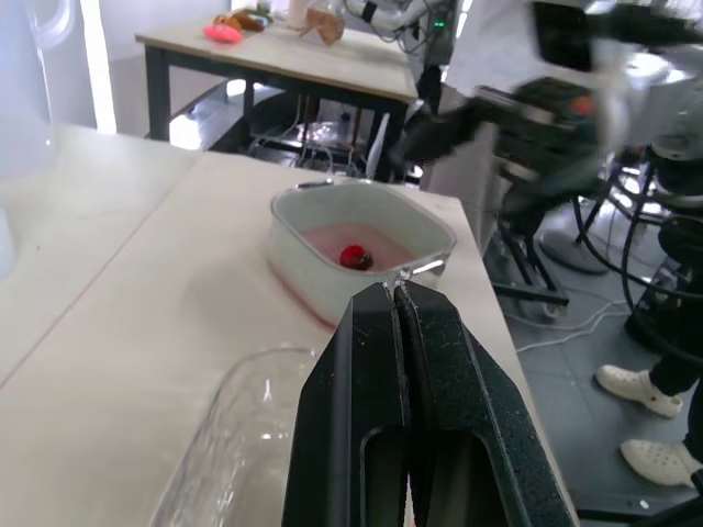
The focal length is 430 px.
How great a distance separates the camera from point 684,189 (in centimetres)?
32.1

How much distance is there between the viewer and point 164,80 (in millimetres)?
1147

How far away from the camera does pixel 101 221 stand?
456mm

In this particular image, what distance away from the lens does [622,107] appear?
0.743 feet

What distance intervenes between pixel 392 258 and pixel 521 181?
21.5 cm

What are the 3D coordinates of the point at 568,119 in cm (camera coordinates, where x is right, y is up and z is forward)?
(11.2, 7.5, 22.2)

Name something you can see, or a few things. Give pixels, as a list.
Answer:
- colander (319, 243)

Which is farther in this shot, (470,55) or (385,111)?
(385,111)

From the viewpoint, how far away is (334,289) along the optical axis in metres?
0.349

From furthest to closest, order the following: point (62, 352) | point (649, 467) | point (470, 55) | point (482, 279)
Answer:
1. point (649, 467)
2. point (470, 55)
3. point (482, 279)
4. point (62, 352)

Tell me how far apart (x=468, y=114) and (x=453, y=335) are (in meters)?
0.215

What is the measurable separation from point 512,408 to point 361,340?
2.4 cm

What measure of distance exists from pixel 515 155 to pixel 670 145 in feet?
0.453

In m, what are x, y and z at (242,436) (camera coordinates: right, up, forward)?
(-0.072, -0.114, 0.282)

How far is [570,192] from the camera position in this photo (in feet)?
0.809

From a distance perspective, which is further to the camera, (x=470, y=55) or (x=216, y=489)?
(x=470, y=55)

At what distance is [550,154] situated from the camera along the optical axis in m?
0.234

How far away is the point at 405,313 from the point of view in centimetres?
7.7
